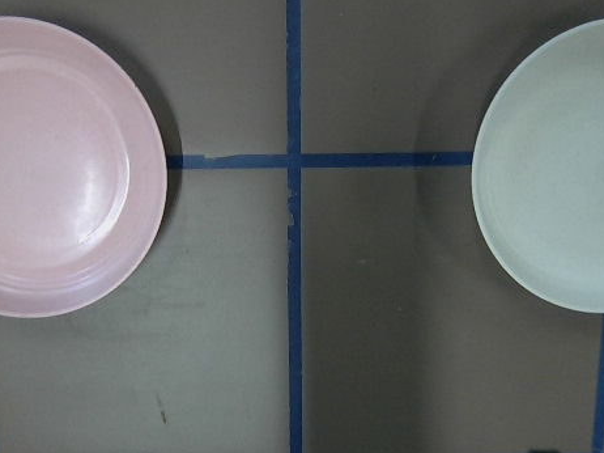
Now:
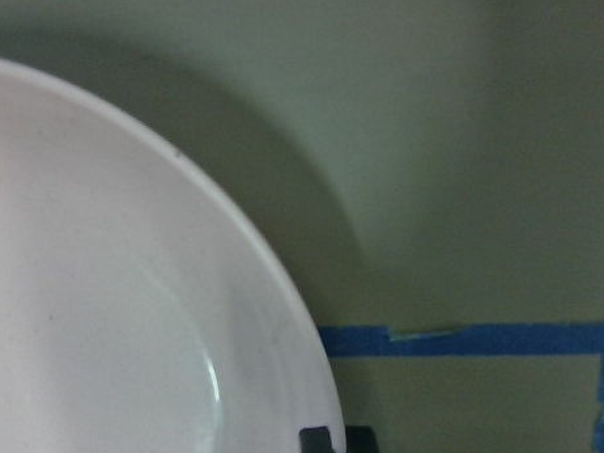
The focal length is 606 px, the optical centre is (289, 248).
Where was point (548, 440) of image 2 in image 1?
[269, 206]
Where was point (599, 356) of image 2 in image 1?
[286, 168]
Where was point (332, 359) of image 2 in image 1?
[179, 170]
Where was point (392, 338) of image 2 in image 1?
[205, 160]
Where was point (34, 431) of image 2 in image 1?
[49, 200]
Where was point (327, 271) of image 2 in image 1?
[178, 131]
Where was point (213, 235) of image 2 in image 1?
[132, 107]
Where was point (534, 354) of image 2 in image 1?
[261, 167]
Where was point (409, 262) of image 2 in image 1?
[211, 128]
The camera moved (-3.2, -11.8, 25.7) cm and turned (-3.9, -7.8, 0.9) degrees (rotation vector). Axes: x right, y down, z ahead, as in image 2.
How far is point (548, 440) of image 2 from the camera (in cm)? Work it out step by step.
In image 1: (269, 206)
Lens distortion: small
With the camera's turn undone = (269, 206) rotated by (3.9, 7.8, -0.9) degrees = (351, 164)
Shift in y = 164 - 440 = -276 px
Pixels from centre = 164 - 248 = -84 px
Depth = (focal length * move down - pixels from centre * move ahead) / shift = (606 * (-11.8) - (-84) * 25.7) / (-276) = (-7150.8 - (-2158.8)) / (-276) = -4992 / (-276) = 18.1 cm
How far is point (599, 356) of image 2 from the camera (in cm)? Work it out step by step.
In image 1: (286, 168)
Lens distortion: small
With the camera's turn undone = (286, 168) rotated by (3.9, 7.8, -0.9) degrees = (368, 124)
Shift in y = 124 - 356 = -232 px
Pixels from centre = 124 - 248 = -124 px
Depth = (focal length * move down - pixels from centre * move ahead) / shift = (606 * (-11.8) - (-124) * 25.7) / (-232) = (-7150.8 - (-3186.8)) / (-232) = -3964 / (-232) = 17.1 cm
